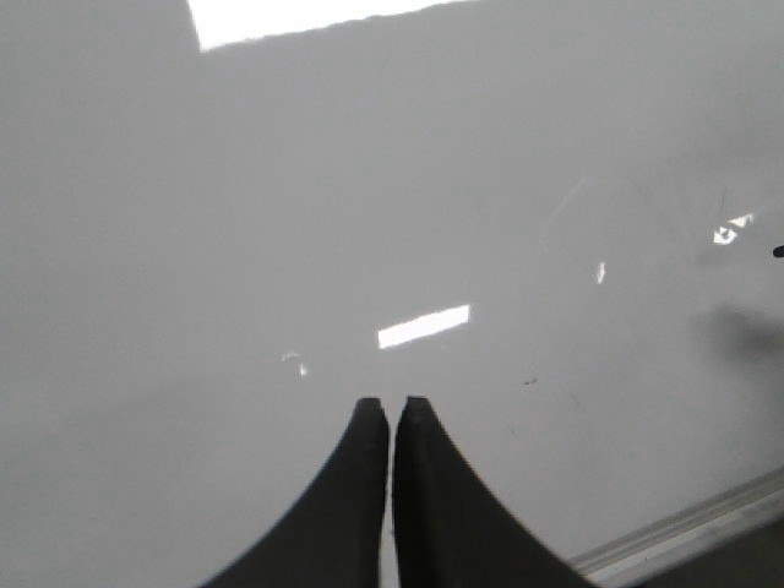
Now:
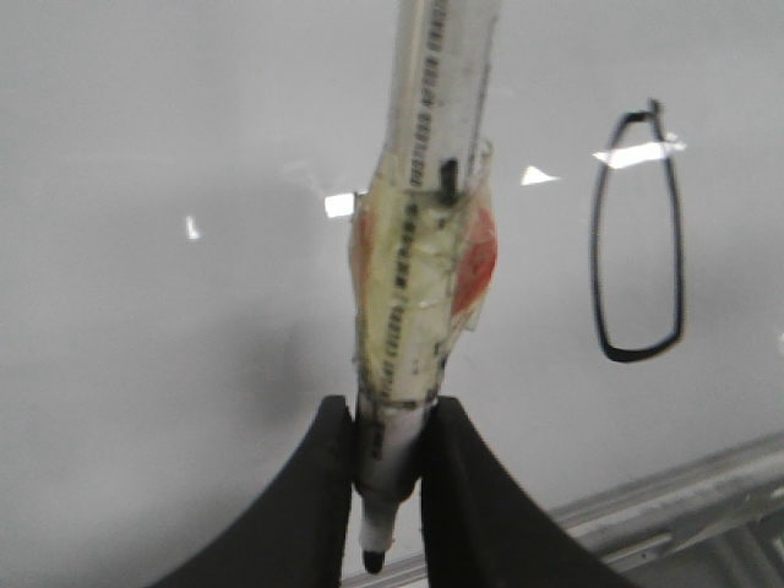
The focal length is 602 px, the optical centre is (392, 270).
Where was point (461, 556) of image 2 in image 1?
on the gripper
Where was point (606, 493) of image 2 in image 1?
[711, 502]
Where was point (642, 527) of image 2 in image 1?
[748, 529]
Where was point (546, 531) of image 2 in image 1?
on the gripper
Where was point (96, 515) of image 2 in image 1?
hidden
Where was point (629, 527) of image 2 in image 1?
[736, 530]
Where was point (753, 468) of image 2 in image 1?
out of view
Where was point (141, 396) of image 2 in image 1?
hidden
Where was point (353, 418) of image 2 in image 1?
on the gripper
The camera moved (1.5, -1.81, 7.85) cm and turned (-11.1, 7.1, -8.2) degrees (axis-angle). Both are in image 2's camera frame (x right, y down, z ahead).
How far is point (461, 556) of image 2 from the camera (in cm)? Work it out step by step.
Same point in image 1: it moves with the camera, so can't triangulate
Depth ≈ 7.4 cm
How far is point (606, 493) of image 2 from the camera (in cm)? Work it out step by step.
Same point in image 1: (711, 502)
Lens distortion: small
Without the rotation = (711, 502) rotated by (11.1, -7.1, 8.2) degrees = (582, 401)
Parallax in y = 401 − 493 = -92 px
Pixels from centre = 401 − 270 = 131 px
Depth = (focal length × move down − pixels from centre × move ahead) / parallax = (602 × (-1.81) − 131 × 7.85) / (-92) = (-1089.62 − 1028.35) / (-92) = -2117.97 / (-92) = 23.0 cm
